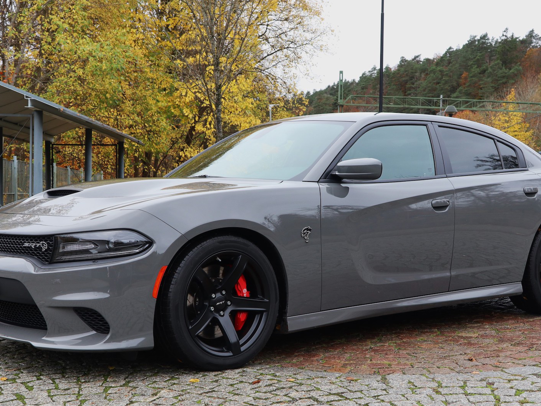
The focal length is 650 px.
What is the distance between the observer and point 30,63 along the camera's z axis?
18.4 m

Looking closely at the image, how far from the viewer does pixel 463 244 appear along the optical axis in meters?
4.71

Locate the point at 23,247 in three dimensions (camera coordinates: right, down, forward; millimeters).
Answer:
(-1349, 240, 3565)

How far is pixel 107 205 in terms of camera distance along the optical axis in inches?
143

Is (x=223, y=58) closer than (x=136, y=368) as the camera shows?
No

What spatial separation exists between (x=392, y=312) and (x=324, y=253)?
0.78 meters

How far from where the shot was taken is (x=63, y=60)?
18820 millimetres

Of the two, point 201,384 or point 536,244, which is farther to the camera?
point 536,244

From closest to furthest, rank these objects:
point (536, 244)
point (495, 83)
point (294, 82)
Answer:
1. point (536, 244)
2. point (294, 82)
3. point (495, 83)

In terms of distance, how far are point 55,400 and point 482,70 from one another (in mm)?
73801

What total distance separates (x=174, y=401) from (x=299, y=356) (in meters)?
1.12

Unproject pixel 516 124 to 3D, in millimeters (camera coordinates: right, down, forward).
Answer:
(21414, -6836, 56067)

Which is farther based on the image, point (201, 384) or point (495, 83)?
point (495, 83)

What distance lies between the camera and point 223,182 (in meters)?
4.13

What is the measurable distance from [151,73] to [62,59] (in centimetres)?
498

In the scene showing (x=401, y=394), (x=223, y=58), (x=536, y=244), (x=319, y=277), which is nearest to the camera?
(x=401, y=394)

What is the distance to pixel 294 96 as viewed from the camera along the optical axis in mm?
27058

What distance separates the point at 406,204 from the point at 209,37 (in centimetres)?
1620

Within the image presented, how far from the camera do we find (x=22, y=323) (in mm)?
3632

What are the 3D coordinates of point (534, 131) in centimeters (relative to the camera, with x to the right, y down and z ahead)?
(2513, -682, 6134)

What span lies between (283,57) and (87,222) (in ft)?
79.4

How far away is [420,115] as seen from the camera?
479 cm

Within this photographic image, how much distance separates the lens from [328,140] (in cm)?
443
